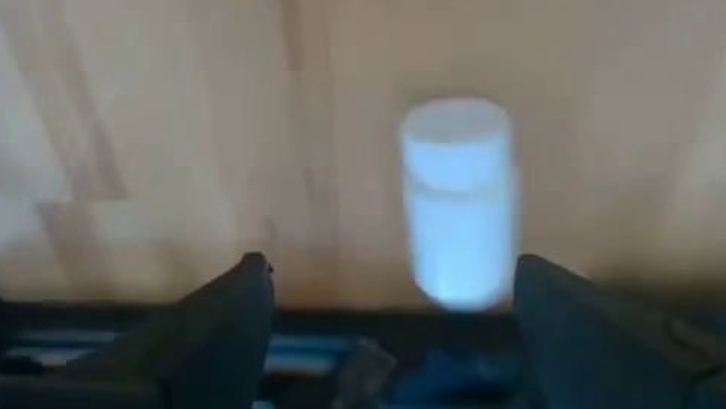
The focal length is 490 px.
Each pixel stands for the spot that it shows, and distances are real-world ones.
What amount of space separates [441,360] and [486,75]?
124mm

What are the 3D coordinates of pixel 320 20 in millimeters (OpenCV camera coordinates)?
(-14, -61, 161)

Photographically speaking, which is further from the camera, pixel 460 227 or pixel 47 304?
pixel 47 304

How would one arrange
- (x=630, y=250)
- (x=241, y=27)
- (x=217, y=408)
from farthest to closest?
(x=630, y=250)
(x=241, y=27)
(x=217, y=408)

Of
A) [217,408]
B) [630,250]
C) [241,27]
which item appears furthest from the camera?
[630,250]

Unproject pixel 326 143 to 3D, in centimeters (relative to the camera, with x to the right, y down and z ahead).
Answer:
(-1.4, -2.3, 18.6)

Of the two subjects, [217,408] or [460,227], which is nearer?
[217,408]

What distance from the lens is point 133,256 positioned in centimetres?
22.2

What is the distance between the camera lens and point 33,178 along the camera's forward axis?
0.201m

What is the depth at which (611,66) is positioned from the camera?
16.7 centimetres

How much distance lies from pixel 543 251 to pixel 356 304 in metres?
0.087

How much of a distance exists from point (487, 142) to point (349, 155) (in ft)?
0.178

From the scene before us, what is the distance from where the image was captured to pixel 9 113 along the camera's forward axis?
0.185 meters

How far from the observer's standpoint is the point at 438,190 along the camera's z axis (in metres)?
0.167

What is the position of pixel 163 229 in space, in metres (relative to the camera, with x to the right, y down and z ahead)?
(-0.088, 0.011, 0.213)

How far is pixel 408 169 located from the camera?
17.4 centimetres

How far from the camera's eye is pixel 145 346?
0.064m

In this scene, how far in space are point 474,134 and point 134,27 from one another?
0.397 ft

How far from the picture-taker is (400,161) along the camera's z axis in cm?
18.8

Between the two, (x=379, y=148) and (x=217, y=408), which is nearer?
(x=217, y=408)

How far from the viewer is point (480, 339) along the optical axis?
8.64 inches

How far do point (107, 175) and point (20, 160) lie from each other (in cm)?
3.6

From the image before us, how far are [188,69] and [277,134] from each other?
0.039 metres
